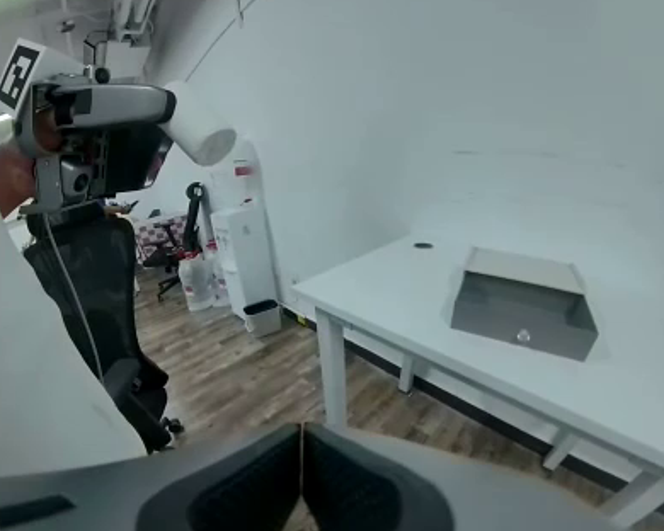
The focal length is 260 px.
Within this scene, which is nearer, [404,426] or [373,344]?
[404,426]

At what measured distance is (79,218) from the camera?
59.3cm

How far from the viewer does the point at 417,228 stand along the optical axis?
0.979 m

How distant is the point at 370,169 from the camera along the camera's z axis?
3.449ft

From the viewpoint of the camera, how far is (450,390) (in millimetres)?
1054

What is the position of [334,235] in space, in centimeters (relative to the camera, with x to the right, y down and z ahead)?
(1.4, -15.1, 130.4)

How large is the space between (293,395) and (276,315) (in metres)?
0.644

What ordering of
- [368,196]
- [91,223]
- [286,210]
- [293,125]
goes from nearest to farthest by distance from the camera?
[91,223] → [368,196] → [293,125] → [286,210]

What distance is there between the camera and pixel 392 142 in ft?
3.100

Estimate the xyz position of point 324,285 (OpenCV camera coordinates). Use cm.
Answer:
(-1.8, 4.7, 62.6)

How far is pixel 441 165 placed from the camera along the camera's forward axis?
84.8 cm

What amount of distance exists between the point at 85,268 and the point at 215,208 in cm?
179.8

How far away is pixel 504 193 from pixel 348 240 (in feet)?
2.292

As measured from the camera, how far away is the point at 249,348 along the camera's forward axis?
5.141 ft

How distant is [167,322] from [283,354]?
121.2 cm

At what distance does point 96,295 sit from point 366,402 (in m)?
1.204

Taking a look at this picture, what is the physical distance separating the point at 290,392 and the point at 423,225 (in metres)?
1.005

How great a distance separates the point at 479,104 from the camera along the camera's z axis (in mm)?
698

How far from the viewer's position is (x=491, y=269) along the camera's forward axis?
0.481 m

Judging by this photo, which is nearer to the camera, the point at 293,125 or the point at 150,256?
the point at 293,125

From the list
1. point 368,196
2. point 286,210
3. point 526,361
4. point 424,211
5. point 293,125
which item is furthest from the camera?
point 286,210

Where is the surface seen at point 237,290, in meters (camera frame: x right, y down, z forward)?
(-0.671, 0.168, 1.743)

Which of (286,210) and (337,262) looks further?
(286,210)
